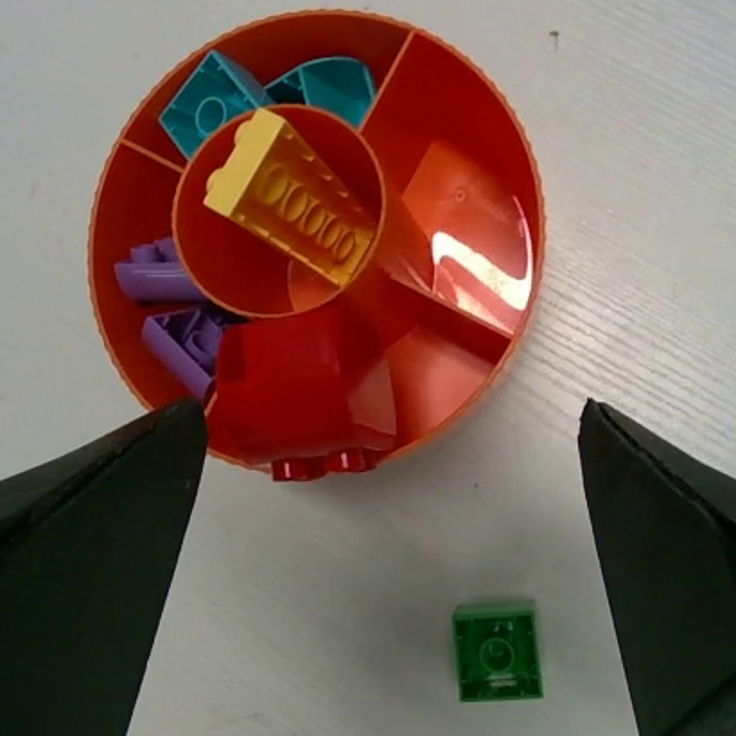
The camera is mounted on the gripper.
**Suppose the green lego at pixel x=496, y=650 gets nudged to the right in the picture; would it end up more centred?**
no

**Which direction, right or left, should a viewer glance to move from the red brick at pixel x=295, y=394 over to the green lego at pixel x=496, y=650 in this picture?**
right

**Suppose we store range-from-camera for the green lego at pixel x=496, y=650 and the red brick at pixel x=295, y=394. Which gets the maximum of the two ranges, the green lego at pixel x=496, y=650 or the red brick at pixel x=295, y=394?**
the green lego

